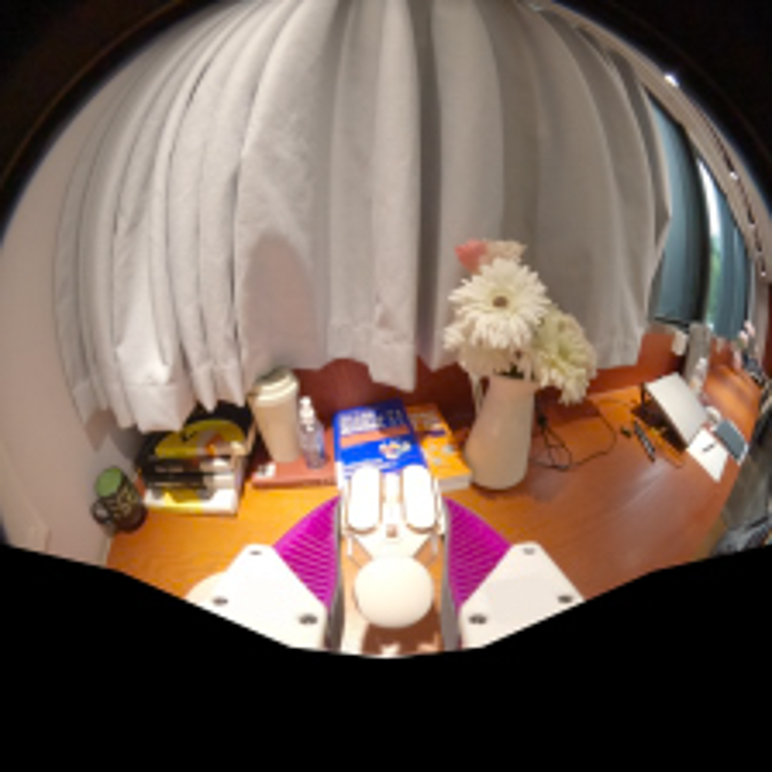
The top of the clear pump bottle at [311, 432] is 6.1 inches above the table.
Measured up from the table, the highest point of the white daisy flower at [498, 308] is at 14.4 inches.
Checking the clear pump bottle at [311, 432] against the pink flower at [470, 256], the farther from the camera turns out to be the clear pump bottle.
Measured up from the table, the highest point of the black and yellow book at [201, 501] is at 1.2 inches.
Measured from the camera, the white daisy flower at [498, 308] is 12.6 inches away.
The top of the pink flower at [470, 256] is 15.4 inches above the table.
